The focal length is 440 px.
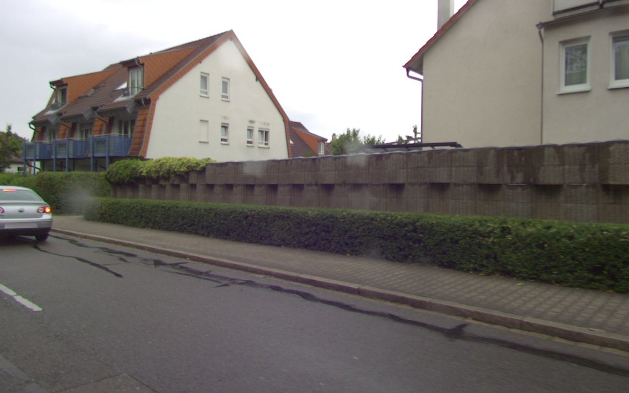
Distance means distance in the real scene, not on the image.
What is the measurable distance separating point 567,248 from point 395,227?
2.75 meters

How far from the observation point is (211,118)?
27.5 m

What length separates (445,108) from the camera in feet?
48.6

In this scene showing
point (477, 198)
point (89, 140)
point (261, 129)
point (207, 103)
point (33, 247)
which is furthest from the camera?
point (261, 129)

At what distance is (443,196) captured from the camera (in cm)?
878

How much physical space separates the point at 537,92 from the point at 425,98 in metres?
3.41

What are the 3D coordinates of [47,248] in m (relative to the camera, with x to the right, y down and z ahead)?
(-6.19, 1.17, 10.07)

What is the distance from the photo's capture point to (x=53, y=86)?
31.7m

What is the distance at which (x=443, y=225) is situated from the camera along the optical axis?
7659 mm

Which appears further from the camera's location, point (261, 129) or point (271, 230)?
point (261, 129)

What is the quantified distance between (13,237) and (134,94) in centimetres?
1842

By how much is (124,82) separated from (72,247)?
2226cm

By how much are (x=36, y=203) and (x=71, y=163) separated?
22.7m

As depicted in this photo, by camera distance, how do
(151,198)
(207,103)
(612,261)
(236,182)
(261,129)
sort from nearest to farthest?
(612,261)
(236,182)
(151,198)
(207,103)
(261,129)

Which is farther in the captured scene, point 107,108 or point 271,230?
point 107,108

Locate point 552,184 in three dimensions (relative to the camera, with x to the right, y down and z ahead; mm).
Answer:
(3911, -205, 7556)

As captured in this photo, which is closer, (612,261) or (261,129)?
(612,261)

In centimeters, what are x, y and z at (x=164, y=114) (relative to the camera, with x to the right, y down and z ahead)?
(-854, -454, 2471)

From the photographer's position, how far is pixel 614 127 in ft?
36.6

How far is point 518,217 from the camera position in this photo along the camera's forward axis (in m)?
7.47

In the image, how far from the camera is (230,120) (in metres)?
28.8

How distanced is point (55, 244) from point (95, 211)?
6.46 m

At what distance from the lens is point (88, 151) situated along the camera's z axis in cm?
2531
